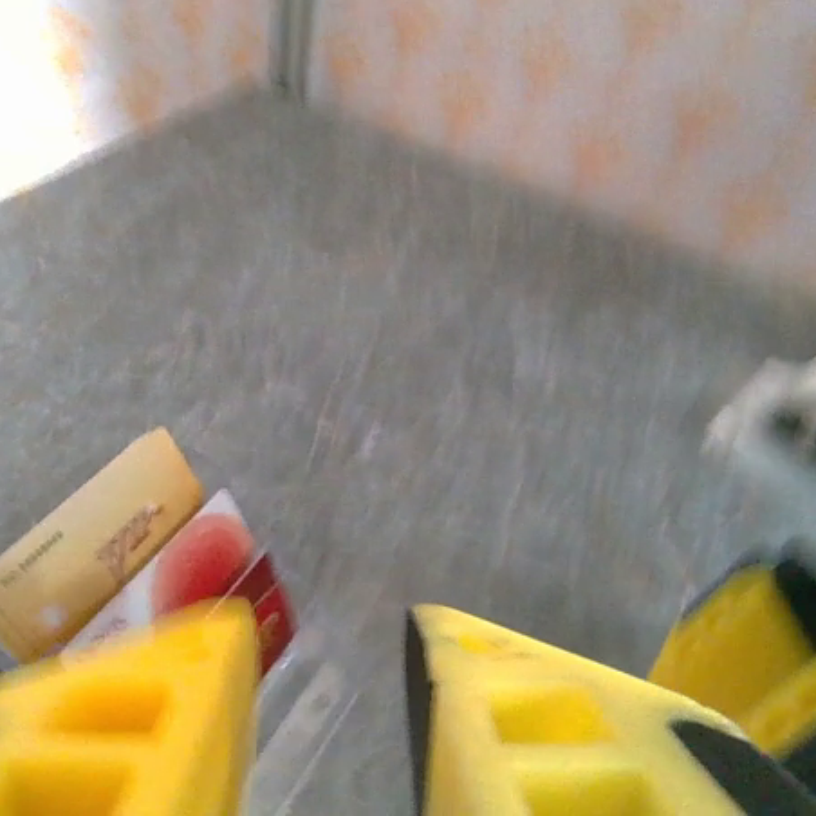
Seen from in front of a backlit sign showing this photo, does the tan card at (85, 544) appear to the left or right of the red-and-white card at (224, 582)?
left

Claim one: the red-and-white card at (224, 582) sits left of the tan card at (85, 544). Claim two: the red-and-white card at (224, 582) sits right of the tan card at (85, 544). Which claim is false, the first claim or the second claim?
the first claim

